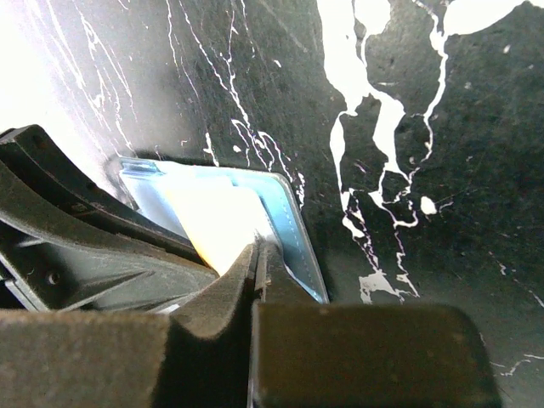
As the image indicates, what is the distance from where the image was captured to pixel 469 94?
6.4cm

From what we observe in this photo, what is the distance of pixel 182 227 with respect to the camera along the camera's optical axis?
0.201 metres

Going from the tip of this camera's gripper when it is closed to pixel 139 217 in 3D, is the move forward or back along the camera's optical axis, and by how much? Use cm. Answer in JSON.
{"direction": "forward", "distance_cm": 4.4}

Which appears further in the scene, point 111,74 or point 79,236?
point 111,74

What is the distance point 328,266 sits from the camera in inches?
5.17

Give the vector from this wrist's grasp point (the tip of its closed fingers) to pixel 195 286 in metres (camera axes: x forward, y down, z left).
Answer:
(0.038, 0.023, 0.034)

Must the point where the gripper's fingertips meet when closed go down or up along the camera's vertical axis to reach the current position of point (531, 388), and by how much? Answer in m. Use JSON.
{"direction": "down", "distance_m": 0.028}

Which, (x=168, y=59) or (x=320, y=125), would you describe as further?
(x=168, y=59)

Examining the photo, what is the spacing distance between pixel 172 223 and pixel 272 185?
0.102m

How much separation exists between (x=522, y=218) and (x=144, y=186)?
0.195m

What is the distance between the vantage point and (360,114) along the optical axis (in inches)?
3.32

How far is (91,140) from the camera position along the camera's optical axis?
0.297 m

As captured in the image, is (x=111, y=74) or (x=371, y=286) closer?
(x=371, y=286)

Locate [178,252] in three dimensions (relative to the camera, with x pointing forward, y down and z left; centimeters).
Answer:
(18.9, 2.5, 4.7)

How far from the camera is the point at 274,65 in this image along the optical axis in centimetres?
9.6

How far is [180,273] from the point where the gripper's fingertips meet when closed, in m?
0.053

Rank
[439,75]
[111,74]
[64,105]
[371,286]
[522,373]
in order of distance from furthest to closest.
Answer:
[64,105], [111,74], [371,286], [522,373], [439,75]

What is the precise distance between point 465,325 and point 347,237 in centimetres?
8.1

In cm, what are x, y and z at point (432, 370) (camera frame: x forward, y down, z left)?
(2.9, 1.4, -1.3)

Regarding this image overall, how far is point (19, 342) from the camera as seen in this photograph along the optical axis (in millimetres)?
31

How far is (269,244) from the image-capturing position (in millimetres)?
142

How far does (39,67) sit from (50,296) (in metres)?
0.209

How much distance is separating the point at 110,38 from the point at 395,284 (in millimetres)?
153

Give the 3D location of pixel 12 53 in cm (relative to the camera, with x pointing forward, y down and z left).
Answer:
(33.9, -13.7, 23.8)

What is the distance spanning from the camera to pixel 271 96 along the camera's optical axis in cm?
10.4

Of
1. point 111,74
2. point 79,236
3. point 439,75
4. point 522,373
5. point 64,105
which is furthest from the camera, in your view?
point 64,105

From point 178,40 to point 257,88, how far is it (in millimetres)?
38
